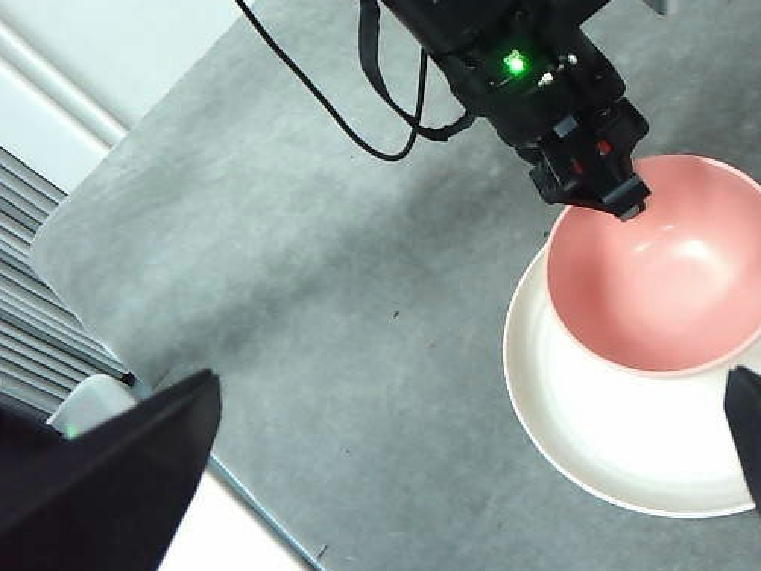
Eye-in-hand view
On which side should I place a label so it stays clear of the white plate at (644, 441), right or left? left
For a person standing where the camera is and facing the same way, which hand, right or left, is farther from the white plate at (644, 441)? left
